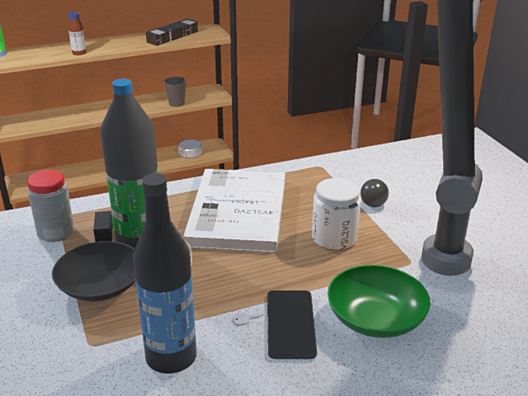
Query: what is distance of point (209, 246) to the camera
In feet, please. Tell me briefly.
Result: Somewhere near 4 ft.
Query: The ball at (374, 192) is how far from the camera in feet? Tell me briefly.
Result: Roughly 4 ft.
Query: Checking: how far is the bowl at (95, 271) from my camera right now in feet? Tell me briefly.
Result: Roughly 4 ft from the viewpoint.
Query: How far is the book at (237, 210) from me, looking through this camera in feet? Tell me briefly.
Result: The camera is 4 ft from the book at (237, 210).
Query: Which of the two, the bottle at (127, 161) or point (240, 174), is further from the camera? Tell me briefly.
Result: Point (240, 174), it's more distant.
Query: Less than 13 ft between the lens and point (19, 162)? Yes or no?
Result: yes
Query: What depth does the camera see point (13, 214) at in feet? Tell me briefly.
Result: 4 ft from the camera.
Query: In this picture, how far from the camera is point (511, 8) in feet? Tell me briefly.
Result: 5 ft or so.
